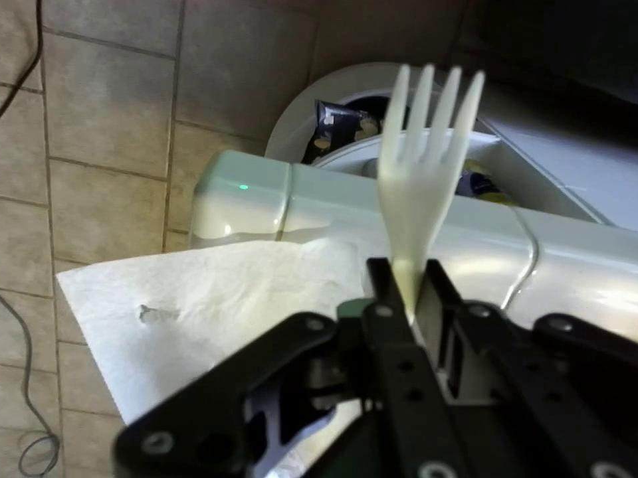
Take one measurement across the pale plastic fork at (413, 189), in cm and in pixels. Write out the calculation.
Physical span ≈ 2.6 cm
Edge pixels: (377, 181), (451, 199)
Span in the image = √((451 − 377)² + (199 − 181)²) = 76 px
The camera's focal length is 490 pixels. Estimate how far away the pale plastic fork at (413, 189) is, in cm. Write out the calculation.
Distance from the camera = focal length × physical span / span in the image = 490 × 2.6 / 76 = 16.8 cm
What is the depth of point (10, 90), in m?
1.188
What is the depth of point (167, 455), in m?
0.081
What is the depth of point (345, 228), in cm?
28.2
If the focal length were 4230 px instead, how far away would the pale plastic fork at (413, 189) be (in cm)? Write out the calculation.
Distance from the camera = focal length × physical span / span in the image = 4230 × 2.6 / 76 = 144.7 cm
